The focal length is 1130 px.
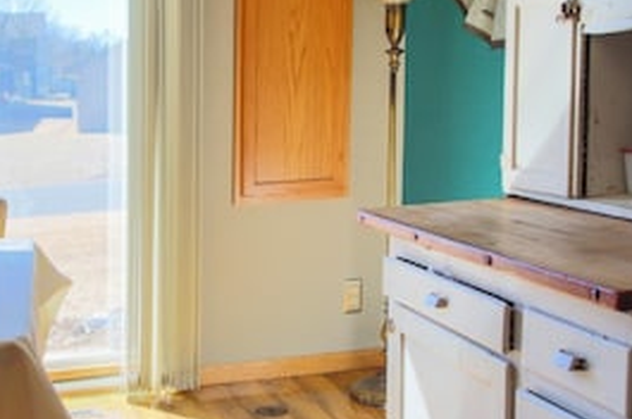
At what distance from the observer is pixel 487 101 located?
12.7ft

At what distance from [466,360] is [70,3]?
8.18ft

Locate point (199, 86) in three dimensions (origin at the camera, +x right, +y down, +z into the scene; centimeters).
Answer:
(-44, -46, 421)

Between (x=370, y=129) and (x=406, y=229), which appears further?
(x=370, y=129)

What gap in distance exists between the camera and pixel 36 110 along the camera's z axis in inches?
167

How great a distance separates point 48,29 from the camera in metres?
4.24

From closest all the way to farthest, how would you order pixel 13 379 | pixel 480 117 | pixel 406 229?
pixel 13 379
pixel 406 229
pixel 480 117

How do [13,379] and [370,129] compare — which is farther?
[370,129]

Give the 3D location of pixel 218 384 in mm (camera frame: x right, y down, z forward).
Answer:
(-385, 689, 4420)

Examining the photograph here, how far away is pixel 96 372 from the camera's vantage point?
4360 millimetres

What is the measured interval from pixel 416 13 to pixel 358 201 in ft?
2.54

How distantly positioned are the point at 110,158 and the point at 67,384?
88cm

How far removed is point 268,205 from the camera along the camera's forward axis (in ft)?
14.5

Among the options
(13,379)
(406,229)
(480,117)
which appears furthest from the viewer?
(480,117)

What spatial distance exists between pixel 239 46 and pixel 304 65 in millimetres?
268

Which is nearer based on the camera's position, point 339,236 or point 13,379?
point 13,379

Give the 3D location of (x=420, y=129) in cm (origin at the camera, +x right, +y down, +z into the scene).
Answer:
(41, -31, 440)

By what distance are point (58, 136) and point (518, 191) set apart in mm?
2047

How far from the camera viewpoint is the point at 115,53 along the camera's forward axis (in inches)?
168

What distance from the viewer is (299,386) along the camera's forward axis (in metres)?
4.39

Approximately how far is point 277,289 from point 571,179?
201 centimetres

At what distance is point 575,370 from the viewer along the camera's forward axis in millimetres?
1956

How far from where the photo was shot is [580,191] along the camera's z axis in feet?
8.72
